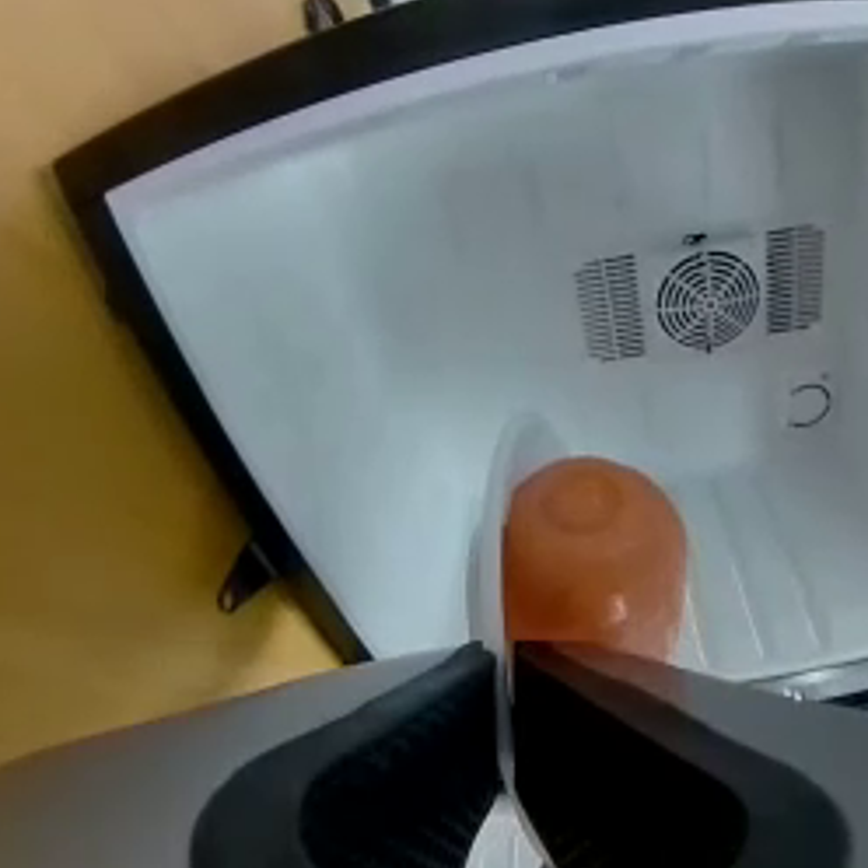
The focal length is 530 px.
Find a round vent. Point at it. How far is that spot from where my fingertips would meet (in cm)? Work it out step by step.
Where the fingertips would meet: pixel (535, 631), depth ≈ 11.0 cm
Round vent: pixel (712, 299), depth ≈ 39.1 cm
Ahead = object depth - fingertip depth = 39.1 - 11.0 = 28.1 cm
Right of the fingertips ≈ 15.8 cm
Down from the fingertips ≈ -12.3 cm
Distance = sqrt(ahead^2 + right^2 + down^2) = sqrt(28.1^2 + 15.8^2 + (-12.3)^2) = 34.5 cm
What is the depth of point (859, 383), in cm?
40.6
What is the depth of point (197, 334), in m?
0.21
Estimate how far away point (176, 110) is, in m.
0.15
